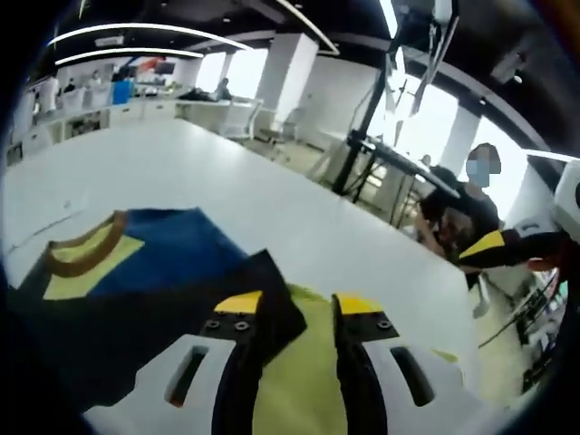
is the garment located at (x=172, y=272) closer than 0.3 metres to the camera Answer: Yes
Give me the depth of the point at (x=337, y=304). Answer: Roughly 96 millimetres.
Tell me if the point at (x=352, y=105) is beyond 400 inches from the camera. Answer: No
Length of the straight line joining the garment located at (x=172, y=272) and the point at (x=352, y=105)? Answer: 4568 millimetres or so.
